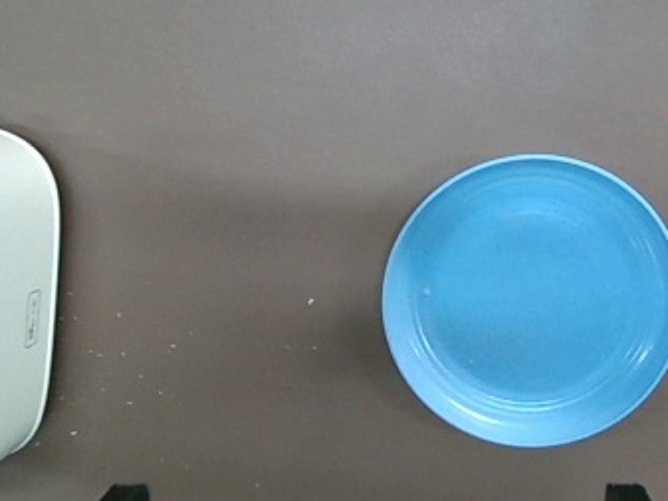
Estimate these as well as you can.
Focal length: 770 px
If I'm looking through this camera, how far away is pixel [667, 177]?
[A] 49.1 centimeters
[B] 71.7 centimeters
[A]
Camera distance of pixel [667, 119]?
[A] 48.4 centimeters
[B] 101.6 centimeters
[A]
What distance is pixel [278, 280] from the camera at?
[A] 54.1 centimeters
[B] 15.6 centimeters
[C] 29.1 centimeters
[A]
